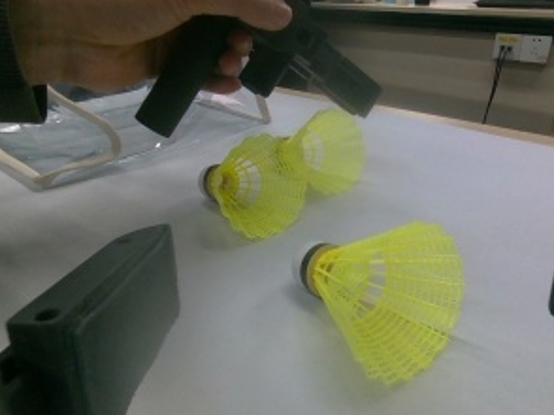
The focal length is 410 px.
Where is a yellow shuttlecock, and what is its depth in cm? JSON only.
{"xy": [385, 280], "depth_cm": 21.4}
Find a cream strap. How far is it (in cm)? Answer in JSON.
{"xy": [44, 180], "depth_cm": 31.8}
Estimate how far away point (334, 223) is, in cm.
27.6
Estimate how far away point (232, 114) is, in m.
0.498
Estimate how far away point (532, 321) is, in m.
0.196
